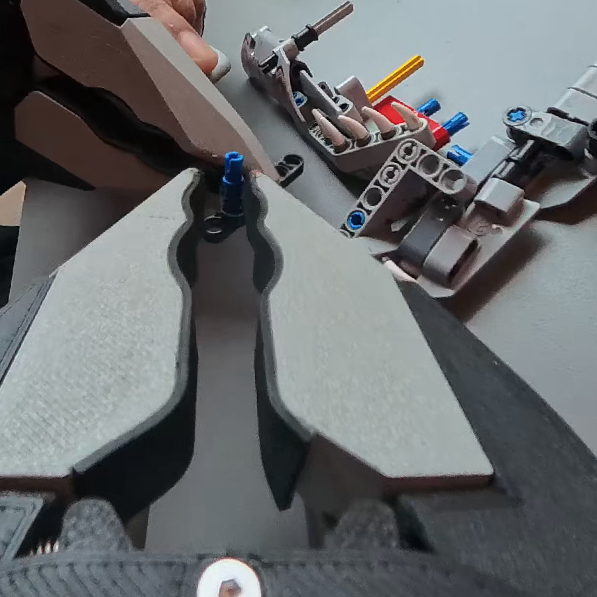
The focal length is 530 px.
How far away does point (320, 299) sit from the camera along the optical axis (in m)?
0.093

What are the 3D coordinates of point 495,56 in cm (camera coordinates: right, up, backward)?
(6.8, 8.6, -18.9)

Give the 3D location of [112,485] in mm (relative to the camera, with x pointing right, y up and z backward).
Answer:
(-24, -23, -68)

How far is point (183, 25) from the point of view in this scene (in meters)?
0.164

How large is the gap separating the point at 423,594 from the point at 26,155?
0.628 ft

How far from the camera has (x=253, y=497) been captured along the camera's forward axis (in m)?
0.165

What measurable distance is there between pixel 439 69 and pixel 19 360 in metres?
0.181

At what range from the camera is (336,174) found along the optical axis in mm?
200

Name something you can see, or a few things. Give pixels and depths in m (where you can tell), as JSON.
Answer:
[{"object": "blue pin", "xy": [232, 177]}, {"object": "part-built grey lego assembly", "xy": [383, 150], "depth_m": 0.165}]

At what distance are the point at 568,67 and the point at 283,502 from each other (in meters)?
0.156

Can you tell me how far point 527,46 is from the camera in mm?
185

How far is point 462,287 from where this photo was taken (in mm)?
162

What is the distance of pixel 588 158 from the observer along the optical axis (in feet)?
0.481

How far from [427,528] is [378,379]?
21 millimetres

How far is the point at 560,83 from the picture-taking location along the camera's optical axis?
0.173 metres
